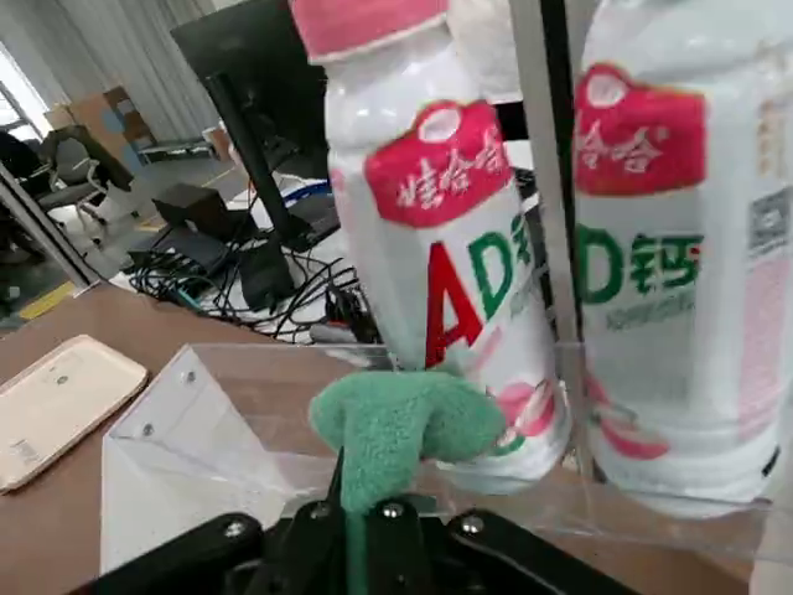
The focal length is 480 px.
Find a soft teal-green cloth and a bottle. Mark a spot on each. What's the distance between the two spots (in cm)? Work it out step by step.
Soft teal-green cloth: pixel (392, 420), depth ≈ 13.3 cm
Bottle: pixel (428, 201), depth ≈ 12.9 cm
Difference across the image ≈ 6.1 cm
Depth difference = 13.3 - 12.9 = 0.4 cm
Distance = √(difference across the image² + depth difference²) = √(6.1² + 0.4²) = 6.1 cm
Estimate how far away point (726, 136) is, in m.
0.098
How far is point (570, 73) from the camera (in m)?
0.203
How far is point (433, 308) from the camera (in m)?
0.147
